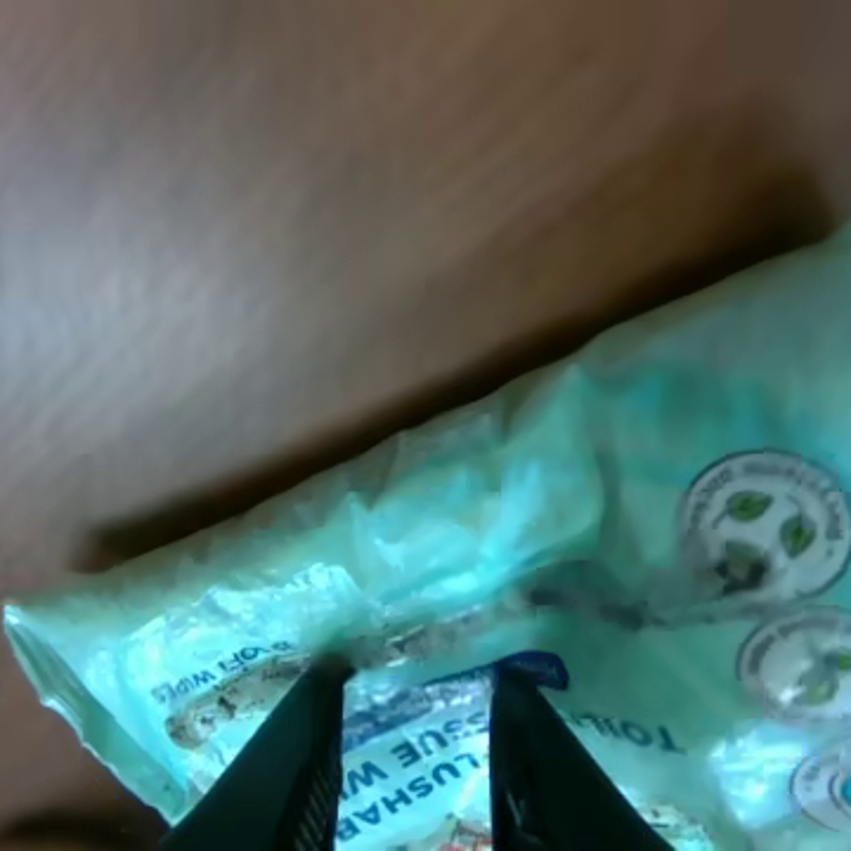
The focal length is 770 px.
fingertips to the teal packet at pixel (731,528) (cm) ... 4.4
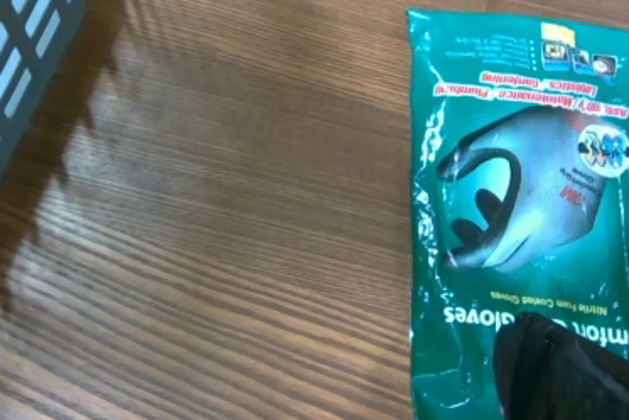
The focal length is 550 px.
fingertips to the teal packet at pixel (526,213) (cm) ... 25.4
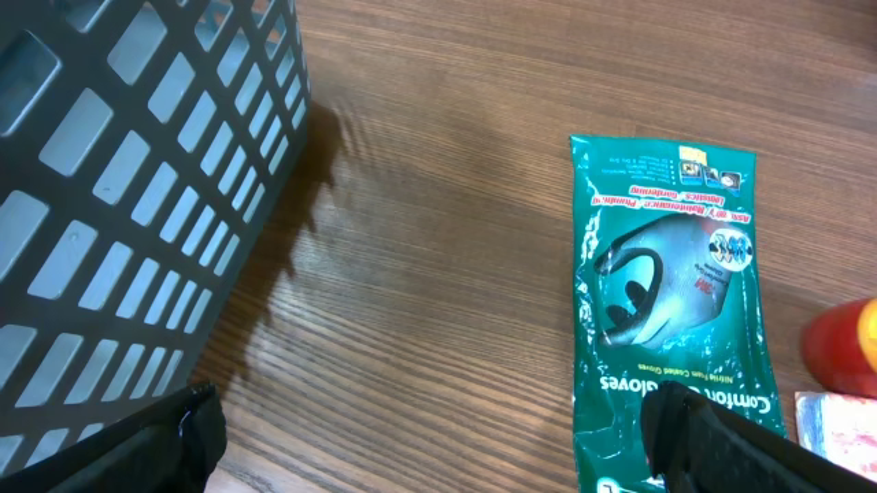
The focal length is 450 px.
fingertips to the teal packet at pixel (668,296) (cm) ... 25.5
